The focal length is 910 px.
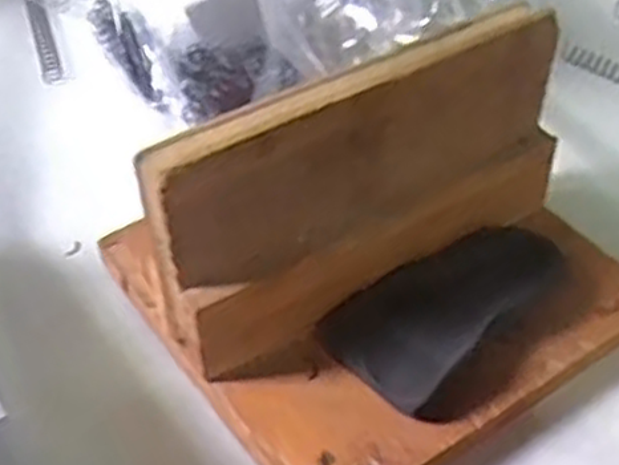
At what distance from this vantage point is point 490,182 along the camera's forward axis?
449mm

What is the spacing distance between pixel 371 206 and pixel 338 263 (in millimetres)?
31

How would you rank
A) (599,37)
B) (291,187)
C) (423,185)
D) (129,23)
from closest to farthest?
(291,187), (423,185), (129,23), (599,37)

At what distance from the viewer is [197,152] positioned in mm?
355

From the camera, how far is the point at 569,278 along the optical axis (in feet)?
1.466

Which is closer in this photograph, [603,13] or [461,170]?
[461,170]

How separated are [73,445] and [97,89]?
0.826 ft

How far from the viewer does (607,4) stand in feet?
2.082

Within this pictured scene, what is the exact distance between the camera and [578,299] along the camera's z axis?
1.447 feet

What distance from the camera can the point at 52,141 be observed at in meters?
0.549

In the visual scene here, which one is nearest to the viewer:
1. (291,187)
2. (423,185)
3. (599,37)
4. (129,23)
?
(291,187)

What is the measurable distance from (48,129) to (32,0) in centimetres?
14.6

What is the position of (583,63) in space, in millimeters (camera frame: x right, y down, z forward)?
(180, -111, 598)

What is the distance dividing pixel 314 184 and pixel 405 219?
0.059 metres

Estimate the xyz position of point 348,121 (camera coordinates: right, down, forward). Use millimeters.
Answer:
(17, -47, 384)

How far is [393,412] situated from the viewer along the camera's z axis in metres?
0.393

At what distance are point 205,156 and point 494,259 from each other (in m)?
0.165

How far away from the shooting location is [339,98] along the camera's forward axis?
14.66 inches

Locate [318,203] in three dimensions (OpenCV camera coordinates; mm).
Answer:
(4, -13, 404)

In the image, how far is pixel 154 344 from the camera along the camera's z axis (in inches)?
17.76

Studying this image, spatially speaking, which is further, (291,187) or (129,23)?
(129,23)

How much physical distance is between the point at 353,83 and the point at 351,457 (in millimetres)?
157

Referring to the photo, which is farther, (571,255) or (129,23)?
(129,23)
